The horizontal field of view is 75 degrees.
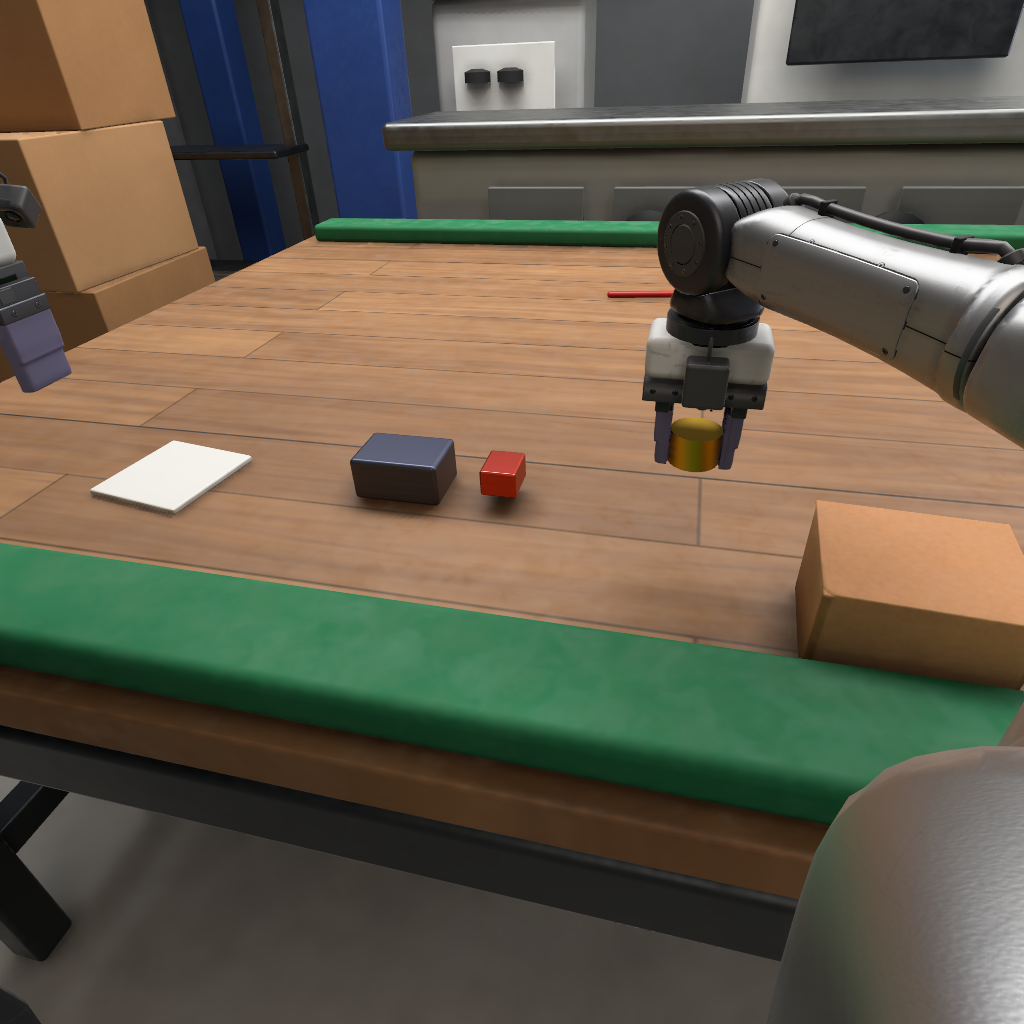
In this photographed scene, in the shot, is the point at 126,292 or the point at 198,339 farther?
the point at 126,292

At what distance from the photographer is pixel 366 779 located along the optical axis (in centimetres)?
47.3

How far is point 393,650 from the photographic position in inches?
19.52

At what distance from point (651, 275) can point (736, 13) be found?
2.953 meters

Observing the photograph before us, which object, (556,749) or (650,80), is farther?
(650,80)

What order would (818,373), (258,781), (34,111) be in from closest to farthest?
1. (258,781)
2. (818,373)
3. (34,111)

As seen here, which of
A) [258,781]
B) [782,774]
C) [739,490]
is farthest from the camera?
[739,490]

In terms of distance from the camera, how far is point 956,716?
1.408 feet

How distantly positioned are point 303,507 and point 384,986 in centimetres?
86.3

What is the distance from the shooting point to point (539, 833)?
458mm

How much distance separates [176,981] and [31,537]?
2.817 ft

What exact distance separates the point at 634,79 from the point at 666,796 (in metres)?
4.183

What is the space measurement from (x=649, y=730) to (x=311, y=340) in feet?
3.263

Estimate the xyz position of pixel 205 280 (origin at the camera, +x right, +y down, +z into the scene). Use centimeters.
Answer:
(-101.1, -76.4, 220.9)

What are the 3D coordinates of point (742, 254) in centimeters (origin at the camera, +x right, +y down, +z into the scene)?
(15.3, -17.0, 44.3)

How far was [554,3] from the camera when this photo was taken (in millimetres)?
2452

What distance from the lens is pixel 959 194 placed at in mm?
1608

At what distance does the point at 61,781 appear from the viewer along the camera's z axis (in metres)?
0.588

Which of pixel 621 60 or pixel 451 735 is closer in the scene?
pixel 451 735

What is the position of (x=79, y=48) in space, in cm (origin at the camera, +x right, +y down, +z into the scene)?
(-109.7, -117.6, 169.8)

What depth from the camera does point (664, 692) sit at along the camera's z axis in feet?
1.490

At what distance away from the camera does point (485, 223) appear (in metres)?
1.770

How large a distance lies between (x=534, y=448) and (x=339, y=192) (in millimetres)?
2307
